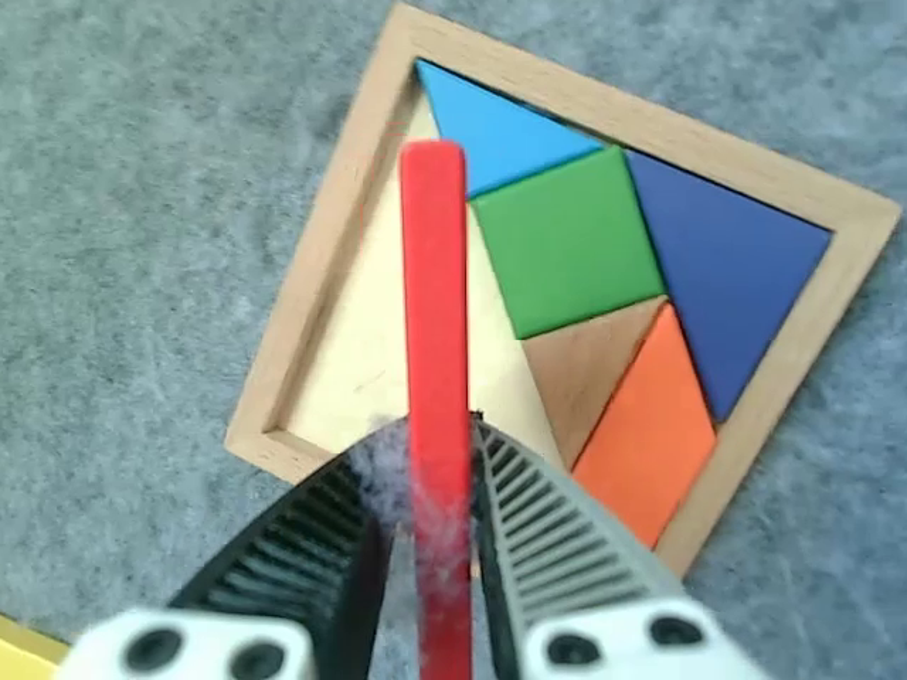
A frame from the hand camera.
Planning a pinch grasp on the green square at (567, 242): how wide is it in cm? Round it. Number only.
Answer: 3
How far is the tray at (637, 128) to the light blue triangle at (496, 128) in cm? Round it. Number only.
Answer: 3
